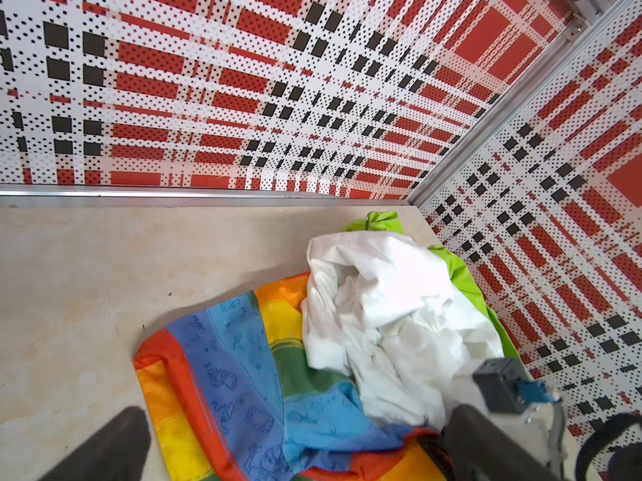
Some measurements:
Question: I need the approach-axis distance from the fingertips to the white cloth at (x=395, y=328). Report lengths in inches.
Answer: 8.4 in in the pointing direction.

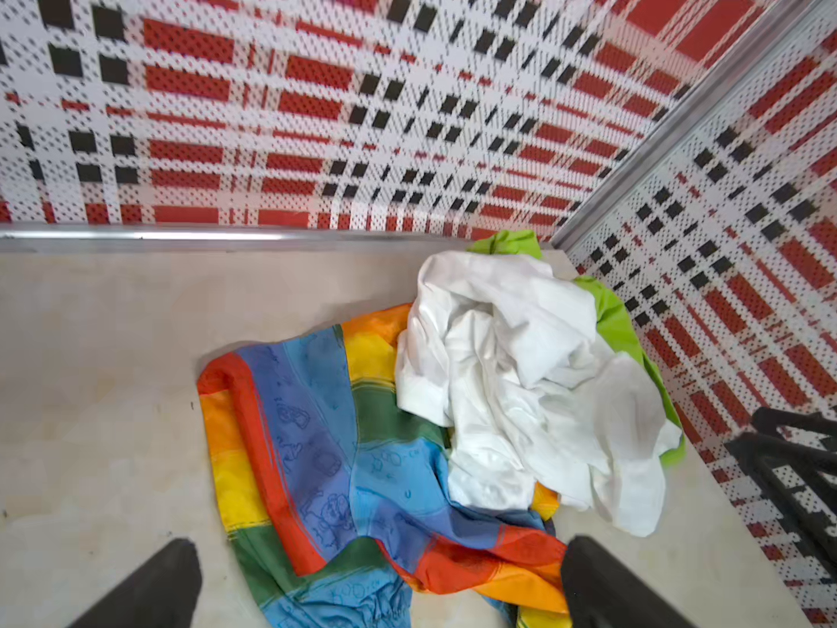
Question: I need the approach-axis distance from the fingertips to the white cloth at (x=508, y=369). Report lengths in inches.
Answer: 9.1 in in the pointing direction.

